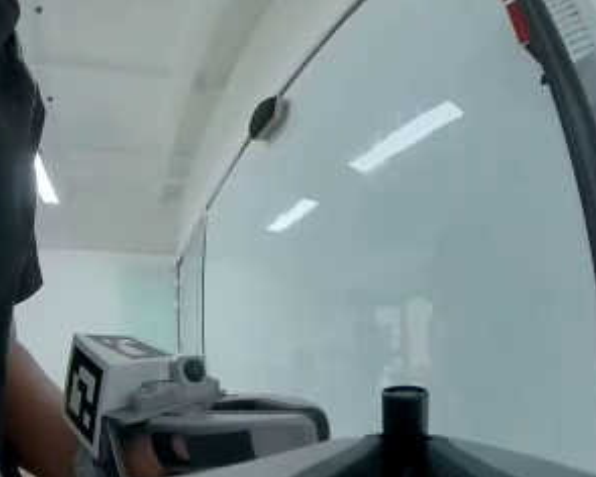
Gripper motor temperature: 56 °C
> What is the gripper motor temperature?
The gripper motor is at 56 °C.
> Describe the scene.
A large whiteboard fills much of the view, with ceiling lights reflected in it and a dark eraser-like object at its upper edge. On the left, a person in dark clothing stands beside a grey device carrying a white block with black square markers. The room has pale walls and a white ceiling.
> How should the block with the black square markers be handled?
Gently, without covering or scratching its markers.
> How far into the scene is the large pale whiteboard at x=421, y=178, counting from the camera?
0.277 metres
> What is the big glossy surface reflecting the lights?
A whiteboard.
